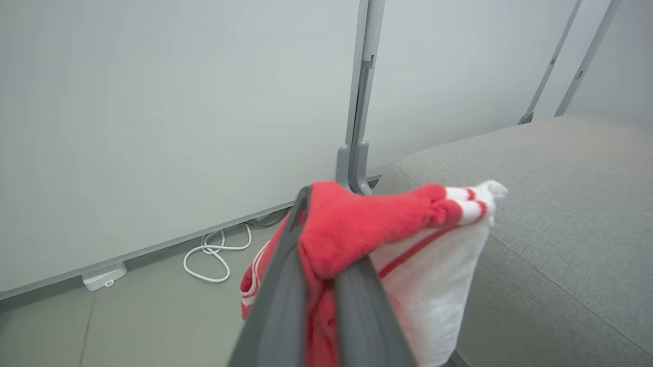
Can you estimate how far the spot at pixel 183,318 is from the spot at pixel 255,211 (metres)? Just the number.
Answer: 0.316
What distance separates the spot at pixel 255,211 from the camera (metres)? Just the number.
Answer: 0.753
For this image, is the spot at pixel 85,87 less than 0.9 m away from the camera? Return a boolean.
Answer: true
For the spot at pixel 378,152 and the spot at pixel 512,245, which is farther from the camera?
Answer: spot at pixel 378,152
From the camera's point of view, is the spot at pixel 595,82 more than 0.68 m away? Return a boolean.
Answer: true
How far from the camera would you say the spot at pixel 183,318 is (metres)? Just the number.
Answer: 0.565
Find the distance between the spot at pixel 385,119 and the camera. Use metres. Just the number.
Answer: 0.824
